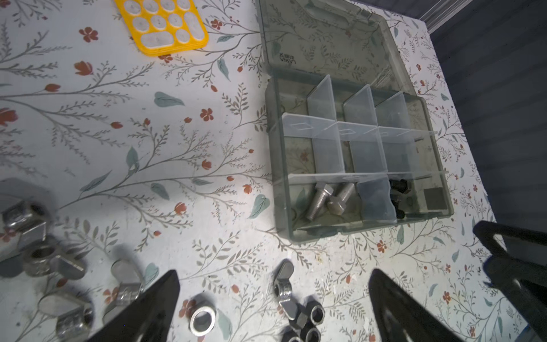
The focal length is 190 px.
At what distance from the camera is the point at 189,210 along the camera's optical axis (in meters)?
0.211

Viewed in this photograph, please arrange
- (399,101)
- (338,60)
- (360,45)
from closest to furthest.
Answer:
(399,101) < (338,60) < (360,45)

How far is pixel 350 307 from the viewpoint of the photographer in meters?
0.260

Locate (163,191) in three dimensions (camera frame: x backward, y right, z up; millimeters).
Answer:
(-206, -118, -20)

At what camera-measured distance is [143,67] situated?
22.3cm

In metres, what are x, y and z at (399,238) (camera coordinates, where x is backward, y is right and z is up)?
(-0.321, 0.211, -0.105)

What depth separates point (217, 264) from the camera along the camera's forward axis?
0.691 ft

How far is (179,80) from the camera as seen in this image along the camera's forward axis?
237mm

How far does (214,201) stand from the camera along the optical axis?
22.3 centimetres

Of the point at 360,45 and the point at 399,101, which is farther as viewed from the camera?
the point at 360,45

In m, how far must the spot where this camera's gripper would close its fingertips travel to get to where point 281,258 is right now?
0.154

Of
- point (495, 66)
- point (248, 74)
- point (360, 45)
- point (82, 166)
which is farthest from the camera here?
point (495, 66)

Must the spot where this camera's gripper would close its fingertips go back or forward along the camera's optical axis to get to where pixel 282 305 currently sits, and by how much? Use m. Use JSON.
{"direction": "forward", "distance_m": 0.118}

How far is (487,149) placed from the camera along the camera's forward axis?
18.76 inches

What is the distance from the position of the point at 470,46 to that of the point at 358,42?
34.2 centimetres

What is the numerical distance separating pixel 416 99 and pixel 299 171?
0.266 meters

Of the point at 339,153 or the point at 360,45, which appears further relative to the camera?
the point at 360,45

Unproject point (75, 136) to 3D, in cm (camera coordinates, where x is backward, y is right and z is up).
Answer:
(-18.7, -19.4, 3.2)

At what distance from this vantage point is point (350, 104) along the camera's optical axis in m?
0.315

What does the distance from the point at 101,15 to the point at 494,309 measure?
0.770 meters

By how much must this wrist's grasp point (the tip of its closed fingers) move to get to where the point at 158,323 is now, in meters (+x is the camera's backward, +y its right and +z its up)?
(0.013, -0.048, -0.009)

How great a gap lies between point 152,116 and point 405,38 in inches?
22.42

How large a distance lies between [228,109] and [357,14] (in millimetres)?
358

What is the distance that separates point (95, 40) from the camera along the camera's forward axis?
21.0 cm

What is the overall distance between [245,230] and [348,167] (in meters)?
0.188

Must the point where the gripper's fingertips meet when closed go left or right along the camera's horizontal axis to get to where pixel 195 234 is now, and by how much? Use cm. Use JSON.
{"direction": "left", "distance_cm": 8.4}

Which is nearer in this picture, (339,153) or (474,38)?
(339,153)
